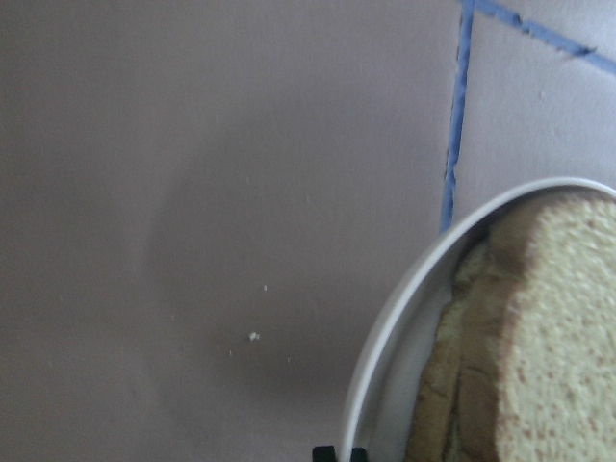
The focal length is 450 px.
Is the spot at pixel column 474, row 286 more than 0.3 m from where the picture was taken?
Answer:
No
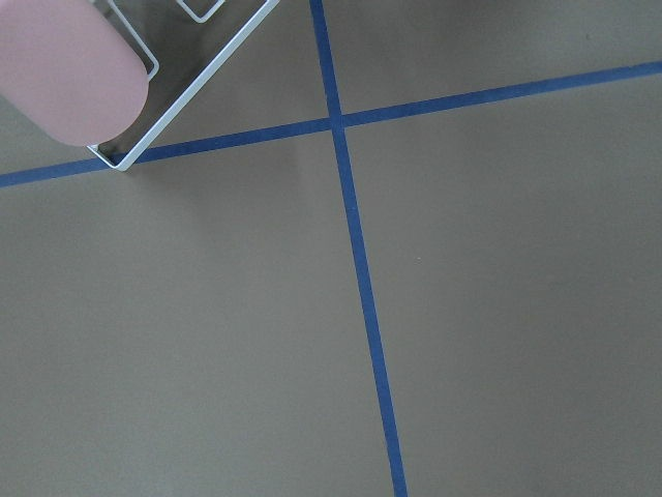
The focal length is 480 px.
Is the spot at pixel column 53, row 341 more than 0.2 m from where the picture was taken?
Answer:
Yes
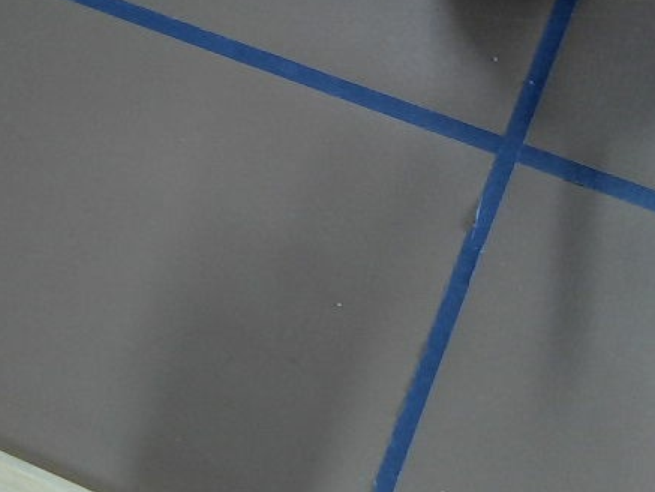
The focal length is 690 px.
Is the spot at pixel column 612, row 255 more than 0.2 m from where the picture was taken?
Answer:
Yes
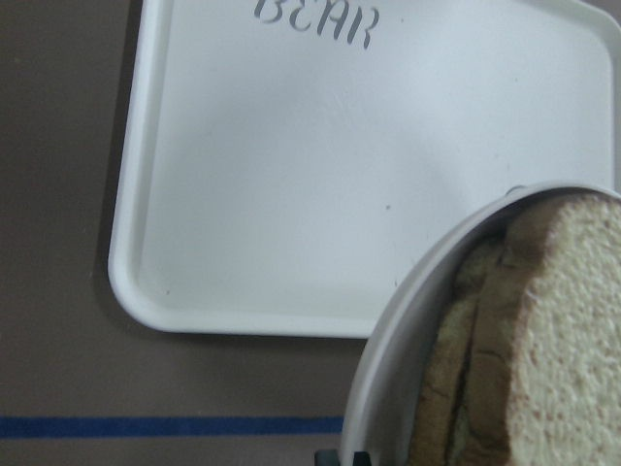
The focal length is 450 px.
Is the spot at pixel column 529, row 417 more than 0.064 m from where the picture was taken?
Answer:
Yes
